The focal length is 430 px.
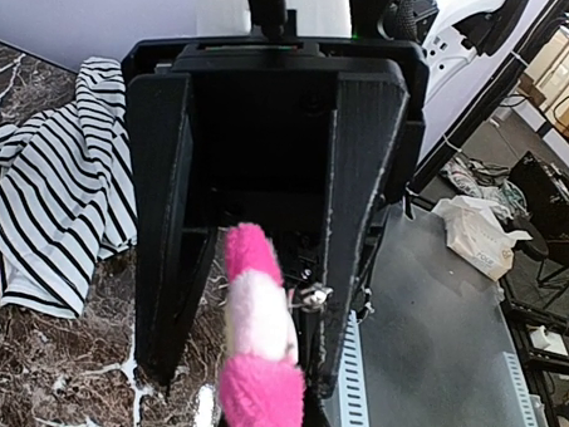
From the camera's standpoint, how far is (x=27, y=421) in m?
0.27

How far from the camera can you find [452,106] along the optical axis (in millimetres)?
714

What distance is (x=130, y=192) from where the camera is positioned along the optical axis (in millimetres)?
440

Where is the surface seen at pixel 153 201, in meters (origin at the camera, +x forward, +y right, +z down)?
(0.104, -0.032, -0.003)

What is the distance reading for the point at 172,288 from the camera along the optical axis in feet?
0.33

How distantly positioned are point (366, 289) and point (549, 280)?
3374 mm

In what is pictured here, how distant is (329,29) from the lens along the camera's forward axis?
0.447 feet

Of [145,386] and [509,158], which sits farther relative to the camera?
[509,158]

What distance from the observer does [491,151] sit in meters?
3.97

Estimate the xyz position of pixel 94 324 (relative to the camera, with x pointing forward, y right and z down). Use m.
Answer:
(0.366, -0.174, 0.106)

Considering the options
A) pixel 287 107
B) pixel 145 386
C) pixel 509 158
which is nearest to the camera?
pixel 287 107

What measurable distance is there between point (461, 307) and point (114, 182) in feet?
1.94

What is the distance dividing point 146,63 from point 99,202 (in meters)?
0.30

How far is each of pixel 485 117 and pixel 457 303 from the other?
32.8cm

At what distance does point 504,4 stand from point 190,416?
1.637 feet

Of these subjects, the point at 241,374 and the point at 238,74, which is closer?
the point at 241,374

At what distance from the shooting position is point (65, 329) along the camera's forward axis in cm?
34.6

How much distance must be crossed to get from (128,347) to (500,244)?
0.70 metres

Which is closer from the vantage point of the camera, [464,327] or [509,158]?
[464,327]

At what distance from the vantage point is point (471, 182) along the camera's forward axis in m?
3.38

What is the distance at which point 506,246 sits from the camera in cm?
78.2

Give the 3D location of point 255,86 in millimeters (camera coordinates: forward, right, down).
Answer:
(121, -8, -37)

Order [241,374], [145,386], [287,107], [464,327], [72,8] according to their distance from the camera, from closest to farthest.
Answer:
[241,374], [287,107], [145,386], [72,8], [464,327]
